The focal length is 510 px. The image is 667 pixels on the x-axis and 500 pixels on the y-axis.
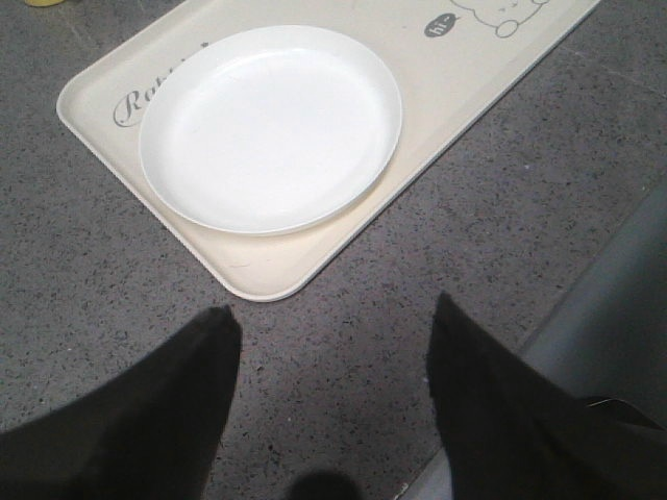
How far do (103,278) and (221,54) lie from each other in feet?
0.626

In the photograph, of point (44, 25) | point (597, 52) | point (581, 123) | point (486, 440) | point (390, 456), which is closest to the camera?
point (486, 440)

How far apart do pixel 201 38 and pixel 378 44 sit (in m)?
0.150

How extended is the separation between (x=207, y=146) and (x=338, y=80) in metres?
0.109

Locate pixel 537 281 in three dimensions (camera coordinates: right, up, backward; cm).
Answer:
(11.7, -3.2, -29.7)

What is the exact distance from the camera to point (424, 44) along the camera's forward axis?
39.6 centimetres

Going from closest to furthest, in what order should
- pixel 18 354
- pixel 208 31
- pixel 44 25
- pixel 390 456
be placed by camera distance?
pixel 390 456, pixel 18 354, pixel 208 31, pixel 44 25

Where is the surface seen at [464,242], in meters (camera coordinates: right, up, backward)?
(0.080, -0.009, -0.314)

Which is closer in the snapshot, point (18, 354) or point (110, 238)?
point (18, 354)

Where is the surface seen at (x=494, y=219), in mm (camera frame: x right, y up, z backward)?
(100, 5, -319)

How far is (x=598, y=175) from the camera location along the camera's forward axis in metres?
0.326

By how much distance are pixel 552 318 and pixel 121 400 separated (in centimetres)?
26.0

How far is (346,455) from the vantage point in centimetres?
26.3

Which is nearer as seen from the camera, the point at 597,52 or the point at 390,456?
the point at 390,456

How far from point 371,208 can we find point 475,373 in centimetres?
23.9

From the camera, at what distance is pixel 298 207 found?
33.5cm

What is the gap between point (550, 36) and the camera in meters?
0.385

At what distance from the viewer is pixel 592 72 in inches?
14.41

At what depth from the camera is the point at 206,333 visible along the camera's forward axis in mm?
101

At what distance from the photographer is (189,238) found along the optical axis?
1.094ft

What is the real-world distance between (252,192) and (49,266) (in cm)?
14.2

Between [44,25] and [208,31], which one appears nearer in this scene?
[208,31]

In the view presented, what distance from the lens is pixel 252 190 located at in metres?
0.347
